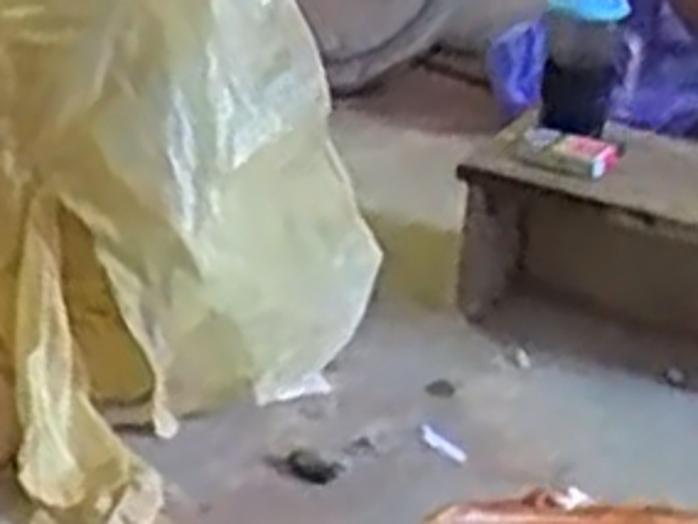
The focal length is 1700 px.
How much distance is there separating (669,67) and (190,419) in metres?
0.900

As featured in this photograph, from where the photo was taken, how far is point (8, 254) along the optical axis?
127.8 centimetres

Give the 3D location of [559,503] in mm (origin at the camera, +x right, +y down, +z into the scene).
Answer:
(132, 151, 1053)

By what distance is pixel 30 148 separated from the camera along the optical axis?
1.272 metres

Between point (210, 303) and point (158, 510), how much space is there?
15.9cm

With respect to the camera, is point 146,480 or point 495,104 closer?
point 146,480

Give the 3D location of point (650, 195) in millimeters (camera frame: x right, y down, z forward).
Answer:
(256, -56, 1432)

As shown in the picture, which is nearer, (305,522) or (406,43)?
(305,522)

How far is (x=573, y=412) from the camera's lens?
1.442 metres

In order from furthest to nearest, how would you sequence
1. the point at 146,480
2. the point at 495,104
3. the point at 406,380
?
1. the point at 495,104
2. the point at 406,380
3. the point at 146,480

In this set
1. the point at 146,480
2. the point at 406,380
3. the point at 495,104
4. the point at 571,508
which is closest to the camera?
the point at 571,508

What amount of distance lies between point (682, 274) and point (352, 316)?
28.3cm

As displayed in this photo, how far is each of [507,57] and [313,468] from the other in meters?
0.749

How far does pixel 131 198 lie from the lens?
1.257m

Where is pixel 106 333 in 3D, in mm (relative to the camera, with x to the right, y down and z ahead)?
(-179, 53, 1264)

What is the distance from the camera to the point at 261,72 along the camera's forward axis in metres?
1.289

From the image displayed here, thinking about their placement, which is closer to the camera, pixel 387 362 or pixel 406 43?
pixel 387 362

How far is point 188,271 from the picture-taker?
1259 millimetres

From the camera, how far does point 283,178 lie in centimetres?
129.8

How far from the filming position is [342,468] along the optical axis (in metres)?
1.302

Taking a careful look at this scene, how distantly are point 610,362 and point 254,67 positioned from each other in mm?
419

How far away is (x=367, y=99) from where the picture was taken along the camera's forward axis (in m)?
2.000

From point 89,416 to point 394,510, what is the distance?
0.242 metres
